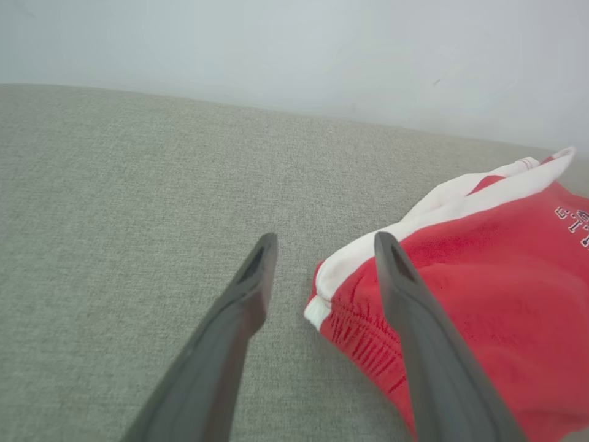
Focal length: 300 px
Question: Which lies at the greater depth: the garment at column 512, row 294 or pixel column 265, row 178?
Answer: pixel column 265, row 178

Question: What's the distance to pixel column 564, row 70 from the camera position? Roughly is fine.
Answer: roughly 418 mm

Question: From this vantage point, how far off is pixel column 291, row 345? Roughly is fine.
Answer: roughly 153 mm

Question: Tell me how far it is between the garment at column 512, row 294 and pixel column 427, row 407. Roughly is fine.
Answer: roughly 132 mm

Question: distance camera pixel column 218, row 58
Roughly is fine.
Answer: roughly 439 mm

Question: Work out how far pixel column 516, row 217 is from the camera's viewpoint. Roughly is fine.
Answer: roughly 206 mm

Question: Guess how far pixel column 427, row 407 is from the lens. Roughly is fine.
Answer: roughly 59 mm

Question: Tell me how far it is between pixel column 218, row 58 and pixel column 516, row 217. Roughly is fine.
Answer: roughly 425 mm

